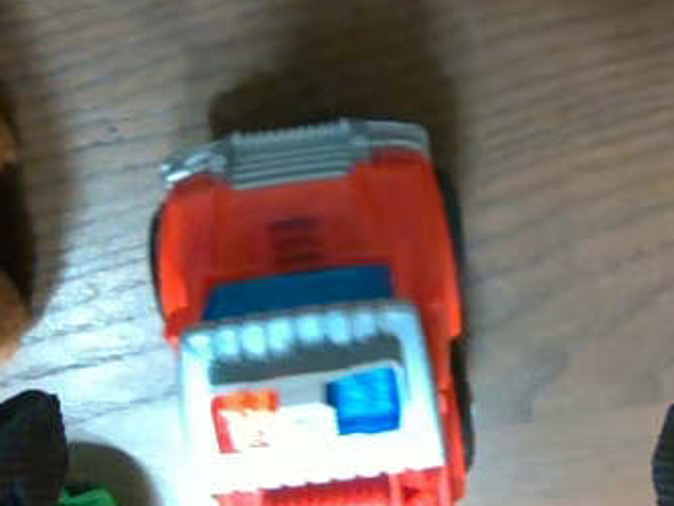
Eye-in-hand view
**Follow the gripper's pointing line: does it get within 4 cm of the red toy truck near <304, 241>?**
yes

